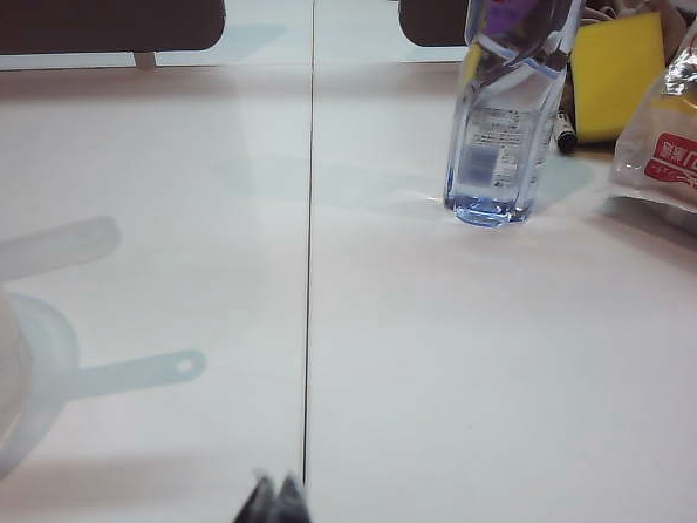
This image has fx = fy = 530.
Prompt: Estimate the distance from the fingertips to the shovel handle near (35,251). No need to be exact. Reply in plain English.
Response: The straight-line distance between the gripper tips and the shovel handle near (35,251) is 32 cm.

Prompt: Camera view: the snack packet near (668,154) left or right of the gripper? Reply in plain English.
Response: The side of the gripper that the snack packet near (668,154) is on is the right.

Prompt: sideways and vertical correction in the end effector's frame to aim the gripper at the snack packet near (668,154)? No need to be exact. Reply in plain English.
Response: The in-plane displacement from the gripper axis to the snack packet near (668,154) amounts to 22 cm right and 3 cm down.

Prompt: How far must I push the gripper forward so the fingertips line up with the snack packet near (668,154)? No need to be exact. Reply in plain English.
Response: The forward distance from the fingertips along the gripper's pointing direction to the snack packet near (668,154) is 27 cm.

